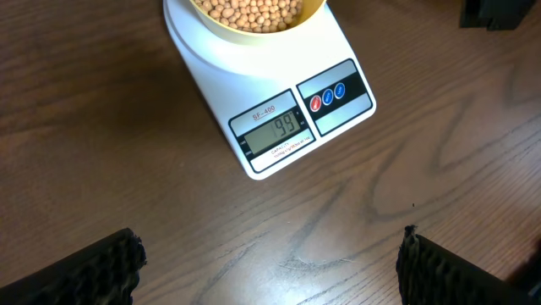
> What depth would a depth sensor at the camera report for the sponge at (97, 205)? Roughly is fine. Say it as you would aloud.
No sponge visible
